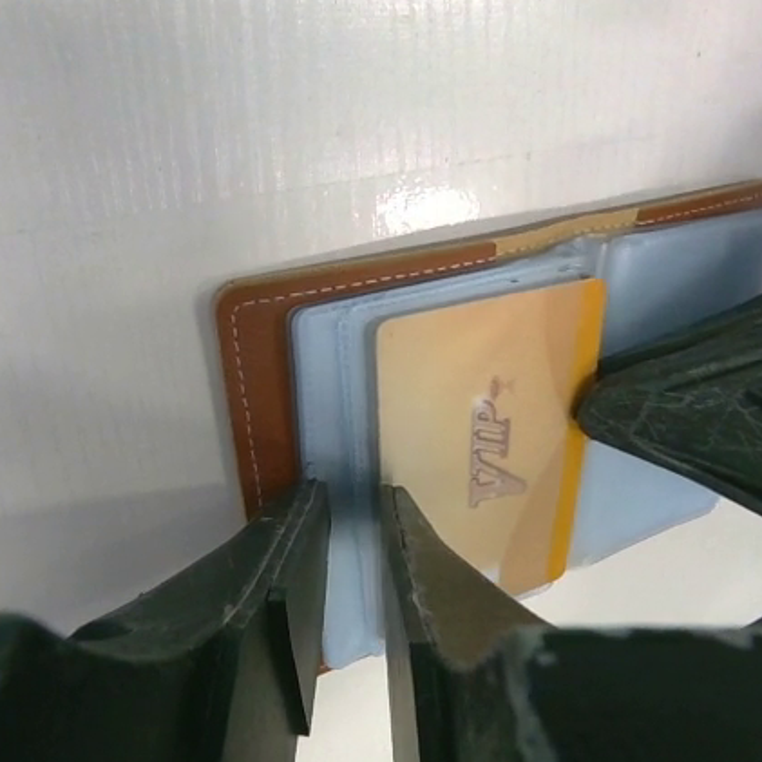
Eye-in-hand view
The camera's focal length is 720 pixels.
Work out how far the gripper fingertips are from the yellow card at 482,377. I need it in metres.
0.039 m
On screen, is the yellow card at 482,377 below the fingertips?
no
